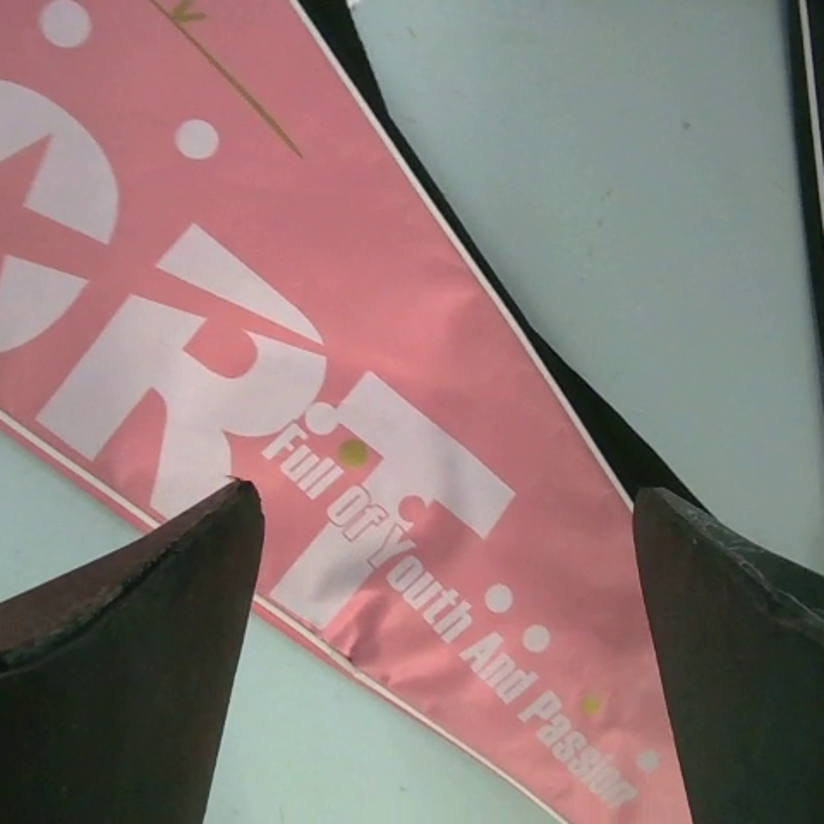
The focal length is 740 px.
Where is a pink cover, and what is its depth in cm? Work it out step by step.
Position in the image: (86, 187)
Edges: (127, 516), (392, 151)
Size in the image = √((392 - 127)² + (516 - 151)²) = 451 px
True size ≈ 18.5 cm
Distance from the camera = focal length · true size / size in the image = 740 · 18.5 / 451 = 30.4 cm
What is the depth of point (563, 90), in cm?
35.9
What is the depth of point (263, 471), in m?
0.30
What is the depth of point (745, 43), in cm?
38.1
